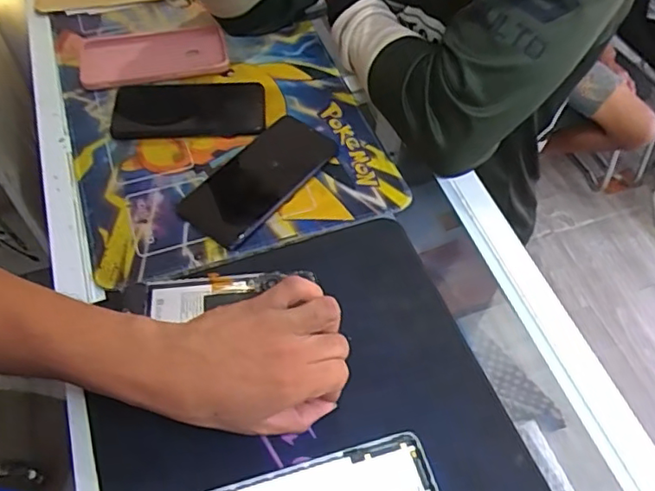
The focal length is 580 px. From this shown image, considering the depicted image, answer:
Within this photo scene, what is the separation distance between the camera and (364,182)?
567 millimetres

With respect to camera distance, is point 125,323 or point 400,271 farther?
point 400,271

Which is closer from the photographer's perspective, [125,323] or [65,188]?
[125,323]

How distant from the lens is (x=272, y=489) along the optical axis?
1.318 ft

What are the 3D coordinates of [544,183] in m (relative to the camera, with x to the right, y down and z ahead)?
(0.748, -0.213, 1.994)

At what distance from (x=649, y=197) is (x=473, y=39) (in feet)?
5.810

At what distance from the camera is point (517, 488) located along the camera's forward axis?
413 mm

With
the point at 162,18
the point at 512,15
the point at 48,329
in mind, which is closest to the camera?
the point at 48,329

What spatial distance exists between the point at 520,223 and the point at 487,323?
0.791 metres

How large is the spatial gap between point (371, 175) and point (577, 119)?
1328 mm

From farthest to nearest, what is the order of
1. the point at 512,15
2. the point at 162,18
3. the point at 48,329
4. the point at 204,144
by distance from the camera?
the point at 162,18, the point at 204,144, the point at 512,15, the point at 48,329

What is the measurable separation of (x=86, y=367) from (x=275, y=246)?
0.202 m

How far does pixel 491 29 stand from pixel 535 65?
4.8cm

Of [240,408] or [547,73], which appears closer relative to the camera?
[240,408]

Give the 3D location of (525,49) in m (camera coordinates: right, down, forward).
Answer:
(0.168, -0.166, 0.491)

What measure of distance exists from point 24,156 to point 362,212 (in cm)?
84.4

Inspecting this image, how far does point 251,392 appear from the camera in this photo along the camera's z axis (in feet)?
1.201

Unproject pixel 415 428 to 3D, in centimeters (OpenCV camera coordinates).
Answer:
(6.6, 13.6, 43.0)

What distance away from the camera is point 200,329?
383mm

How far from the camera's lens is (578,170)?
2.014m

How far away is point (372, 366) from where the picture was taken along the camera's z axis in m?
0.458

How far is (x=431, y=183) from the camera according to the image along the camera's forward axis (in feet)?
2.725

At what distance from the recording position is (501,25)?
0.491m
